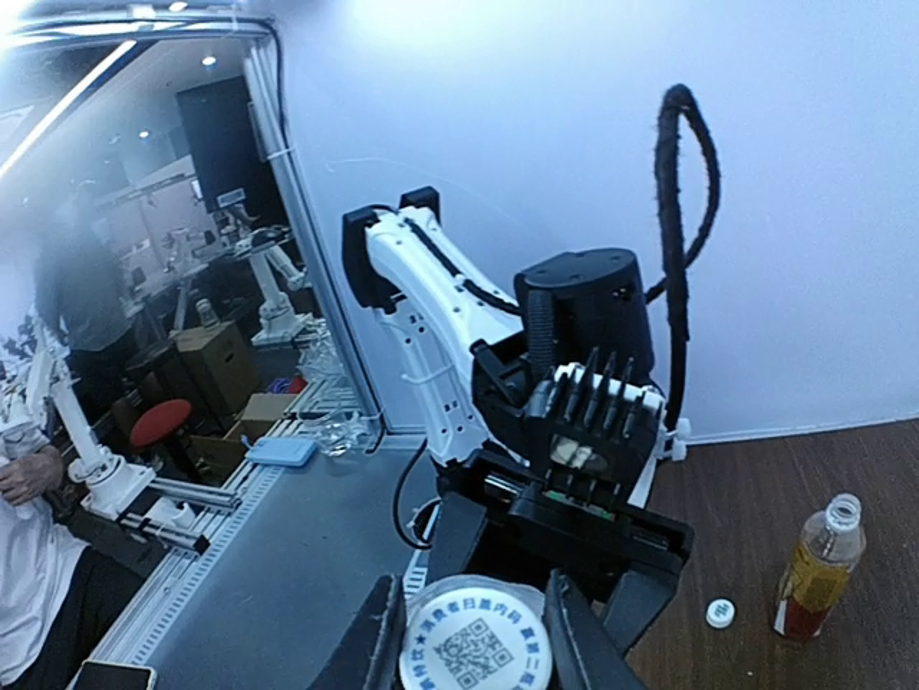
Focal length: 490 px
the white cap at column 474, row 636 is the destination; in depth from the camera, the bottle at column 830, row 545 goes closer
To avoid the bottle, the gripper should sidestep left.
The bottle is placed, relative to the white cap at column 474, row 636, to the right in this shot.
